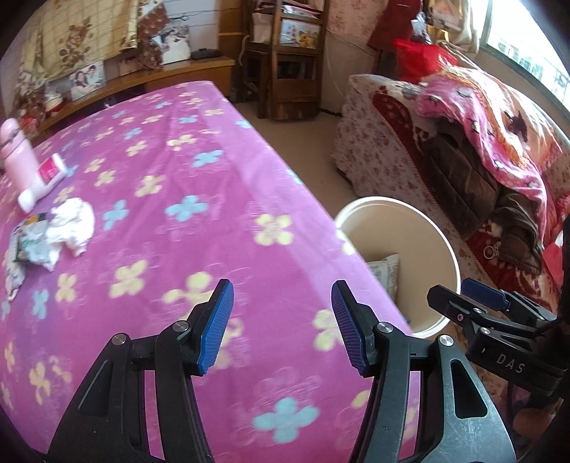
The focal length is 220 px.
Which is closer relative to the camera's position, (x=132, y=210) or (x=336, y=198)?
(x=132, y=210)

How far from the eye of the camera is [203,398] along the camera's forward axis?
0.374 feet

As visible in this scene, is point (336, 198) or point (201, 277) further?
point (336, 198)

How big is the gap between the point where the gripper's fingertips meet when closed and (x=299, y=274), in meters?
0.056

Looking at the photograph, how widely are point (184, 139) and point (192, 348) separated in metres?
0.323

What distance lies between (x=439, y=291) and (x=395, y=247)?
34.9 cm

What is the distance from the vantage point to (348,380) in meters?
0.132

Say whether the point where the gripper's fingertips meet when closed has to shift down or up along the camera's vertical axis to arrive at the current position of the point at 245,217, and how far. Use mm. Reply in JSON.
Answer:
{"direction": "up", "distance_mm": 50}

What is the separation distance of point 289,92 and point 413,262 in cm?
118.3

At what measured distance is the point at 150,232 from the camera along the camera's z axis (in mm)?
191

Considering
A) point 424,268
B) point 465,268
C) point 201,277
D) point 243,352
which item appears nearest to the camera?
point 243,352

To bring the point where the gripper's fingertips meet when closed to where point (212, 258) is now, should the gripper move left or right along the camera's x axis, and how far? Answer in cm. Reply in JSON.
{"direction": "left", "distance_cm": 6.1}

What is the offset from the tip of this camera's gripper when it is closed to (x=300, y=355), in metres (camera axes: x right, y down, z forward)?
(0.014, 0.056, 0.012)

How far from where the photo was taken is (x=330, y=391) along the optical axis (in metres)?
0.127

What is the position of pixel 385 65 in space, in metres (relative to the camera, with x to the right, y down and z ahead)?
(0.704, -1.145, 1.049)

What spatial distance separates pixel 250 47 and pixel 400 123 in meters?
1.170

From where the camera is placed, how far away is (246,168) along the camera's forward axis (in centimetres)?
26.2

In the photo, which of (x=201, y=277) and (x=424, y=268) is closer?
(x=201, y=277)

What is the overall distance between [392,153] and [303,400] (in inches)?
28.87

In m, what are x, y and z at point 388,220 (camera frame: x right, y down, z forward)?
(0.217, -0.024, 0.412)

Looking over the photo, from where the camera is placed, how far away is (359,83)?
63.3cm

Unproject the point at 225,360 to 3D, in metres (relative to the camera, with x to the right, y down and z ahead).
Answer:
(-0.040, 0.091, 0.134)

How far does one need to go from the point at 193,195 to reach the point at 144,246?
7.9cm

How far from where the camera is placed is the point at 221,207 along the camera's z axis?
0.219m

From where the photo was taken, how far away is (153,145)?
285 mm

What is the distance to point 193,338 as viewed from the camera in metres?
0.071

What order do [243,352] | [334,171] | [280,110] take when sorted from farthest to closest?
[280,110] → [334,171] → [243,352]
